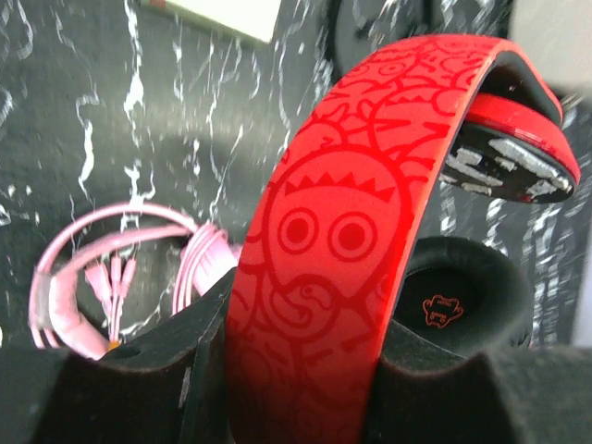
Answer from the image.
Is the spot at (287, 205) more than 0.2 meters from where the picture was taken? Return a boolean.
False
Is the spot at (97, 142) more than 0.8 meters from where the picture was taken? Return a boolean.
False
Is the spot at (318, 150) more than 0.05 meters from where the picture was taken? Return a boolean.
True
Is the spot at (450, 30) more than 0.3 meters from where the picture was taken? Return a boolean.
True
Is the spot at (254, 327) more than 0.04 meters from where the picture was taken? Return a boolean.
True
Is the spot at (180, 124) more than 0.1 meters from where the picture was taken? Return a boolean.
True
